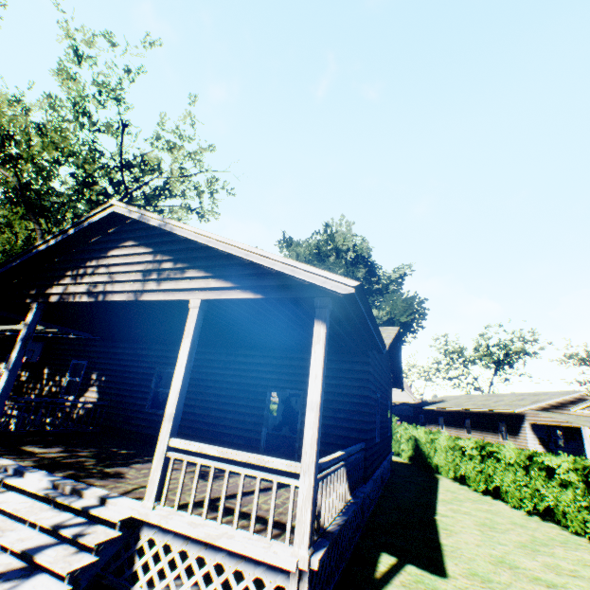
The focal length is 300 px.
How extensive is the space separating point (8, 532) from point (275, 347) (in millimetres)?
6674

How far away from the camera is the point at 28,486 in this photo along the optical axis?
517 centimetres

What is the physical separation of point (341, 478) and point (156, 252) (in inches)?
239

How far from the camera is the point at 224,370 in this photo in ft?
35.2

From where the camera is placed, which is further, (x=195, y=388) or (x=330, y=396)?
(x=195, y=388)

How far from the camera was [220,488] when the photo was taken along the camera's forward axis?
252 inches

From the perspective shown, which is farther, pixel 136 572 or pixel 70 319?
pixel 70 319

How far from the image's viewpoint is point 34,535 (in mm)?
4425

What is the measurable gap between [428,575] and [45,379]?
53.0 feet

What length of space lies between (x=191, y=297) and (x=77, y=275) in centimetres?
375

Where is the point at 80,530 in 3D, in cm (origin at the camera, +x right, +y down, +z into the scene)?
(-307, 339, 431)

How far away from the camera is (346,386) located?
910cm

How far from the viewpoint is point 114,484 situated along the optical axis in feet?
19.0

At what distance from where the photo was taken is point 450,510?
35.0 ft

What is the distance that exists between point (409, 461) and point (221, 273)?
22.1m

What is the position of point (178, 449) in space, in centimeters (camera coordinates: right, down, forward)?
(-388, 515, 1004)

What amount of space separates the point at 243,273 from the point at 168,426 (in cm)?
291

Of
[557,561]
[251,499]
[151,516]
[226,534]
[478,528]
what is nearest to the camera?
[226,534]

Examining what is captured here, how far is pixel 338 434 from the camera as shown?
8.71 m

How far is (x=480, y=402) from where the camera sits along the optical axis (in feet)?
103

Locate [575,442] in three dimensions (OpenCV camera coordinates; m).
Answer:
(22.28, 11.79, 24.37)

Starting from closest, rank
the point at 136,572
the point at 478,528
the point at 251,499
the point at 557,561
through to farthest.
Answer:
the point at 136,572 → the point at 251,499 → the point at 557,561 → the point at 478,528

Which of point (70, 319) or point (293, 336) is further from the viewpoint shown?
point (70, 319)
